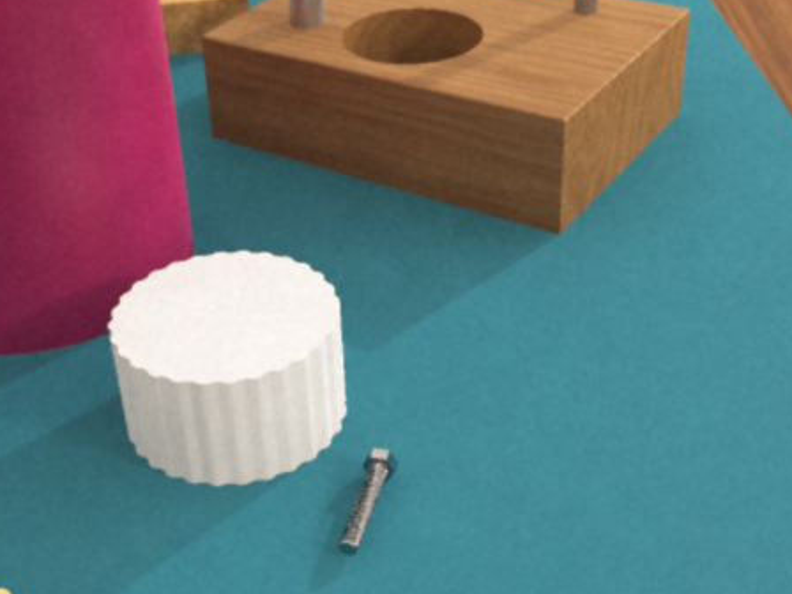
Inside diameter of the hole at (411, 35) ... 4.3 cm
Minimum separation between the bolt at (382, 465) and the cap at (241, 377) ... 1.2 cm
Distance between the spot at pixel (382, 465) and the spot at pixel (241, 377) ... 3.7 cm
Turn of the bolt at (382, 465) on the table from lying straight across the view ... 76°
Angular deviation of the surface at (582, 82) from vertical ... 90°
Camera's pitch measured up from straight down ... 56°
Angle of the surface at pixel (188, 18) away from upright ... 0°
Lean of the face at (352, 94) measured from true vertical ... 0°
